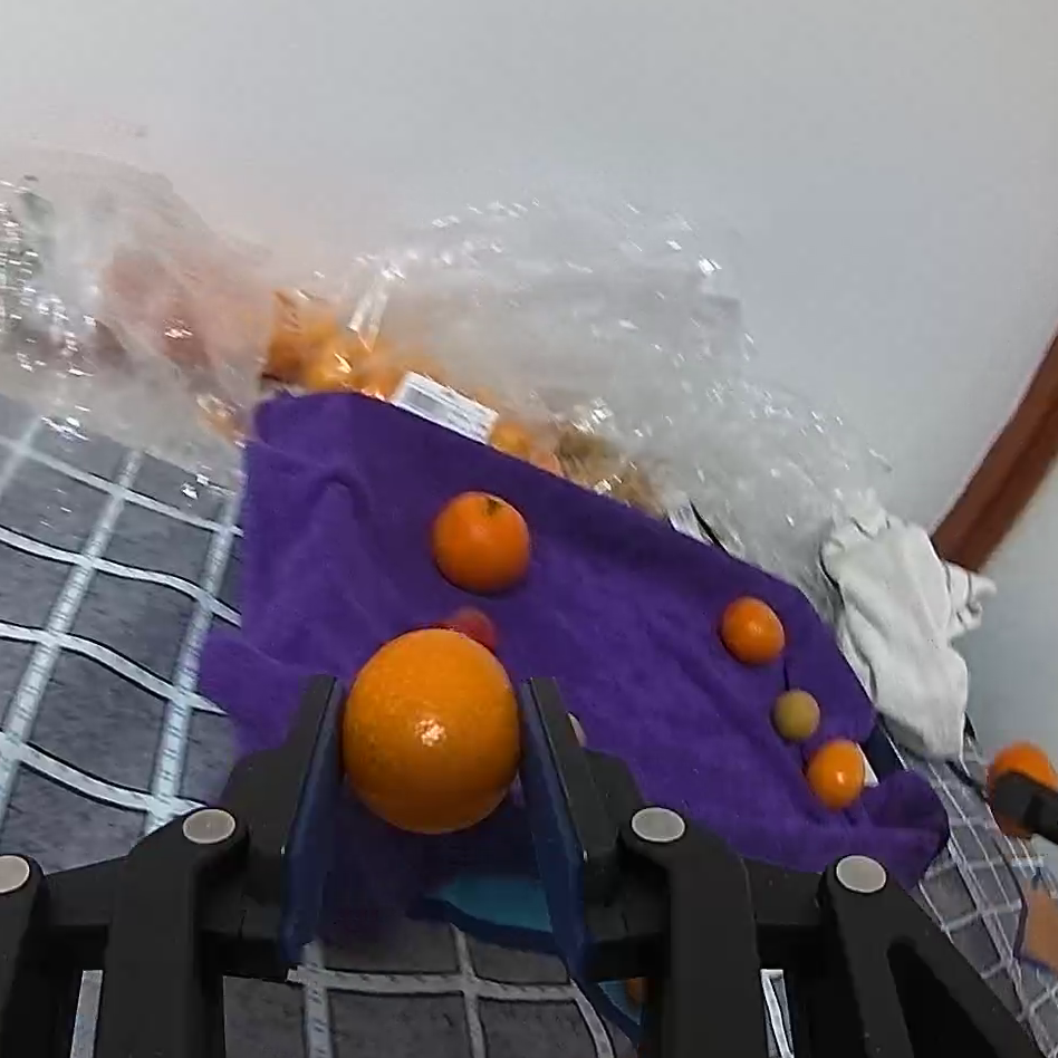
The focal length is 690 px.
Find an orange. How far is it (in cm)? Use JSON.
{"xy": [431, 736], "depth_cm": 10.6}
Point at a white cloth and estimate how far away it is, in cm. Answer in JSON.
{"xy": [909, 600], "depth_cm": 41.4}
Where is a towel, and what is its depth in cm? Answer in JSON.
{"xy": [617, 605], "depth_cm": 35.1}
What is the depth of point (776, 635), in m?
0.36
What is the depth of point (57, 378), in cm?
24.2
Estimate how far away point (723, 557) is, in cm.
39.2
